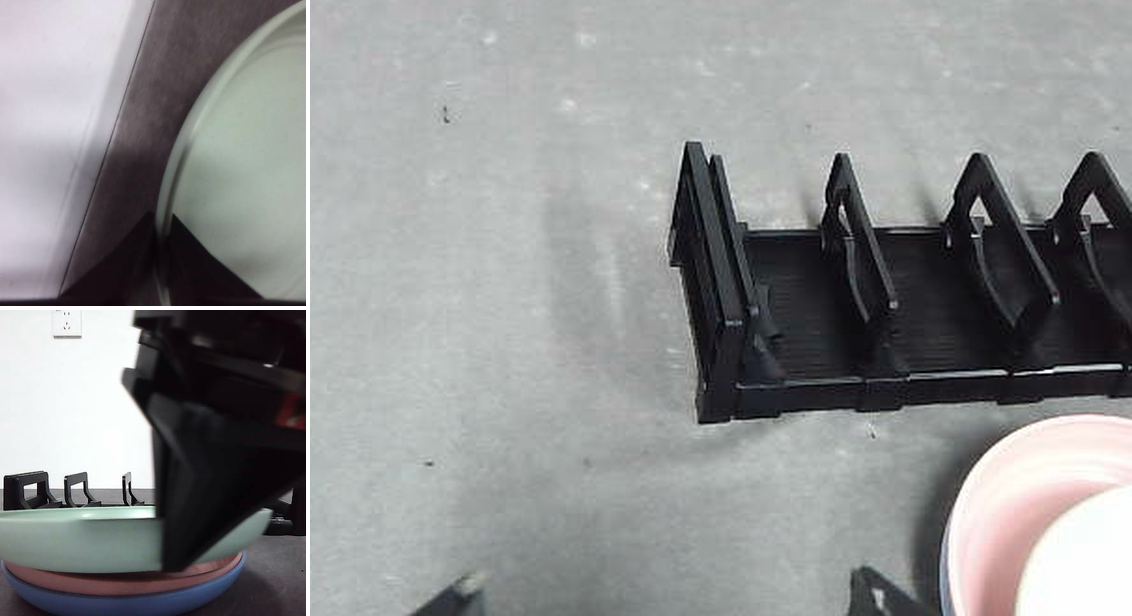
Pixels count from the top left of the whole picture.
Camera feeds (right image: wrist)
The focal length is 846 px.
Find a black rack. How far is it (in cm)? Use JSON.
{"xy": [955, 318], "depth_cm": 46.4}
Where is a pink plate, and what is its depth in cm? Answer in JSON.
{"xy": [1011, 506], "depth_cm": 41.2}
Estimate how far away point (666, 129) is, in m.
0.545
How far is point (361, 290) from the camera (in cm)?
44.5
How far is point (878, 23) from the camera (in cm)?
63.6
